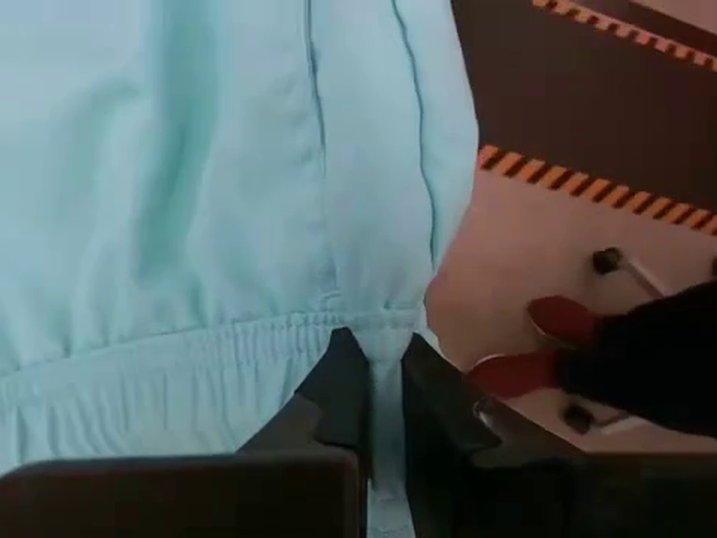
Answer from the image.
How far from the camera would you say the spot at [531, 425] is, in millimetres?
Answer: 66 millimetres.
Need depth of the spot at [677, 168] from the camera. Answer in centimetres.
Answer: 103.8 centimetres.
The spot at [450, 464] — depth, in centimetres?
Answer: 6.2 centimetres.
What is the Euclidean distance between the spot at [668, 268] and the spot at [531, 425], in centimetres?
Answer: 114.5 centimetres.
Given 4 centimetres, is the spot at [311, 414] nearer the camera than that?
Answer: No.
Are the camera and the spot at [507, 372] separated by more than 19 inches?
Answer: Yes.
